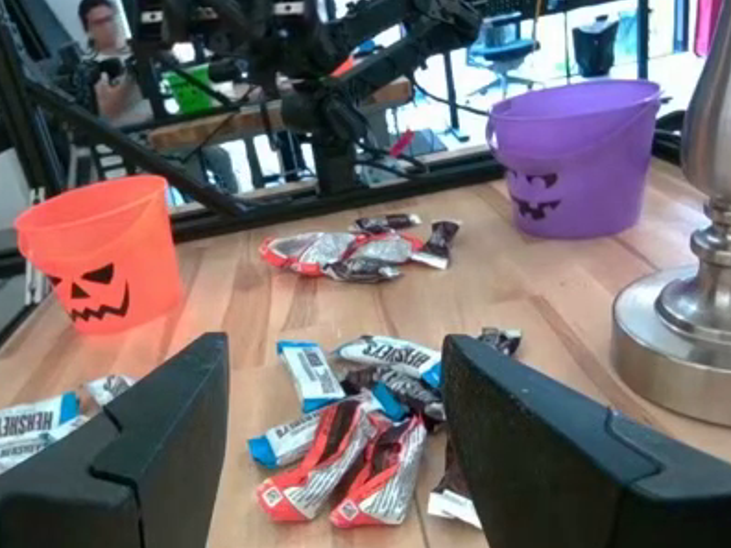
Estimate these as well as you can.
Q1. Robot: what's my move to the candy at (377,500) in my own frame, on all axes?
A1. 2.9 cm right, 15.3 cm down and 13.7 cm forward, relative to the hand.

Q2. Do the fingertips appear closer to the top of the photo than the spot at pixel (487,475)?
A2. Yes.

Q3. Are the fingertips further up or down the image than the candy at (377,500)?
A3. In the image, the fingertips appear further up.

